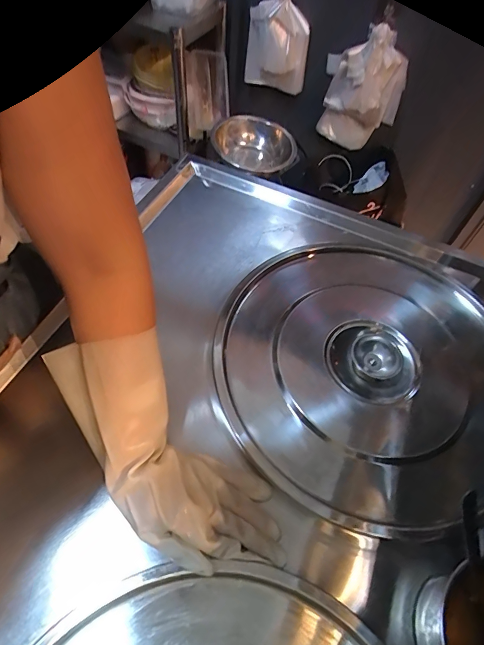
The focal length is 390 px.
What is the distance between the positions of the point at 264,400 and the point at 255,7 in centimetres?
112.4

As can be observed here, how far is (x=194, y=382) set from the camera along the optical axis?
51.2 centimetres

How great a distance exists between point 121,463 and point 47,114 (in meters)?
0.283

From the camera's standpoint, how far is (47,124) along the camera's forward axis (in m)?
0.224

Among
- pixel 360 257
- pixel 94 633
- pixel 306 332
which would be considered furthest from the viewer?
pixel 306 332

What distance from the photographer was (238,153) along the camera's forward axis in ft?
3.834

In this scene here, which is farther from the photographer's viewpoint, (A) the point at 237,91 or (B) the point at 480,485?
(A) the point at 237,91

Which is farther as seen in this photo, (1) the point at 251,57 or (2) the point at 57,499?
(1) the point at 251,57

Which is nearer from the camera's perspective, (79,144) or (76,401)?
(79,144)

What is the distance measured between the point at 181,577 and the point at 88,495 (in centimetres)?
12.1

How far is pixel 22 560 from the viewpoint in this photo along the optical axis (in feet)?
1.214

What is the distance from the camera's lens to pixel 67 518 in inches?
15.26

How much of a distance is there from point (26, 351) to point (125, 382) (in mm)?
196

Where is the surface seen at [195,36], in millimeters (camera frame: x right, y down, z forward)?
(-132, -817, 1122)

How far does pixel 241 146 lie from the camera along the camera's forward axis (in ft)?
3.838

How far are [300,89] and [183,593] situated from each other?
1276 millimetres

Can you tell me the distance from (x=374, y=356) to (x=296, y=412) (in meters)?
0.126

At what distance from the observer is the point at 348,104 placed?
109.6cm

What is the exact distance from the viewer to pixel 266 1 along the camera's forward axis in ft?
3.426

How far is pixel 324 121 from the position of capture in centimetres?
119.1

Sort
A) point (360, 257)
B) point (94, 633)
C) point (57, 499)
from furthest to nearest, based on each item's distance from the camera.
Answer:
point (360, 257), point (57, 499), point (94, 633)

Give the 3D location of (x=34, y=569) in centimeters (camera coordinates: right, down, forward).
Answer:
(-19.4, 23.1, 36.6)

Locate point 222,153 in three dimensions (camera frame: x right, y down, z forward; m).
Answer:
(-0.057, -0.494, 1.145)
